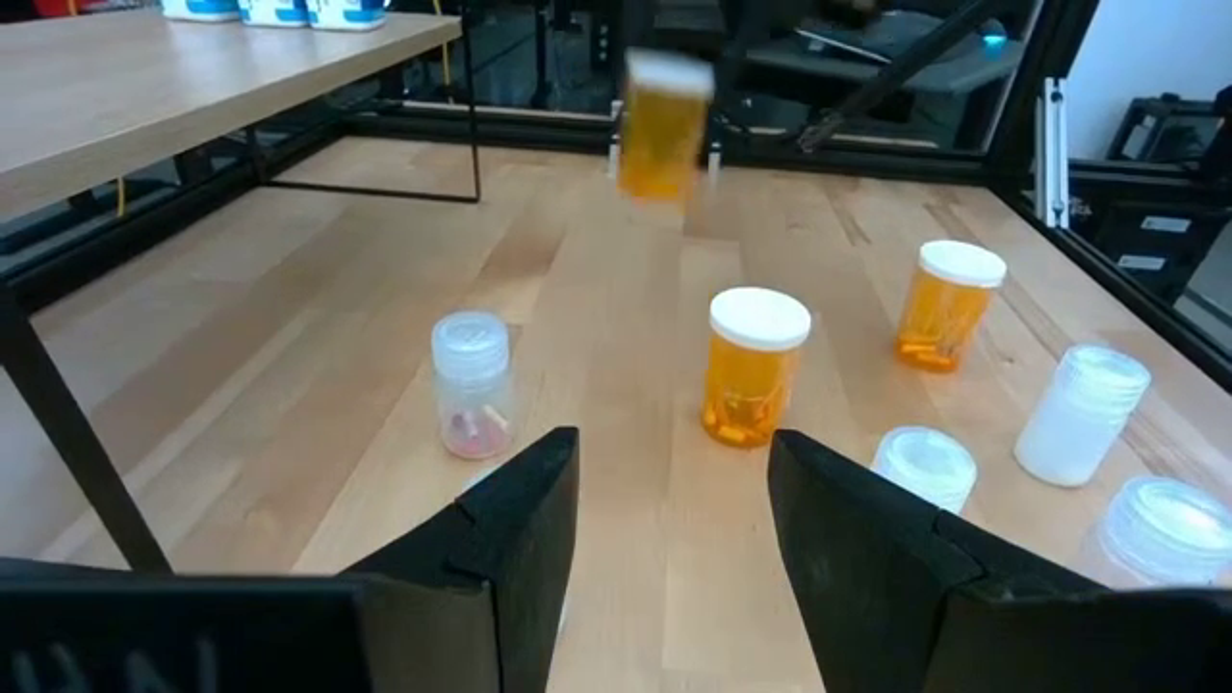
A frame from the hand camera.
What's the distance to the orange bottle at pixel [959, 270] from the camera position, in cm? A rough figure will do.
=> 34
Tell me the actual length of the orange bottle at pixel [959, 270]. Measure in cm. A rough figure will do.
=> 7
